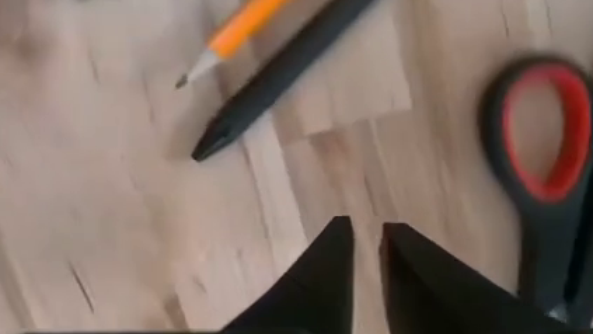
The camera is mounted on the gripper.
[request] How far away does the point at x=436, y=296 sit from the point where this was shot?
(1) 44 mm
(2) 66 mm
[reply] 2
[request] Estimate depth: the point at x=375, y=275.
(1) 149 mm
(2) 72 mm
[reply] 1
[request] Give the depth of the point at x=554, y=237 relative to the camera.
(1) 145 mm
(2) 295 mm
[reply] 1
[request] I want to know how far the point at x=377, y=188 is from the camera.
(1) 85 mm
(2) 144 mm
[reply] 2
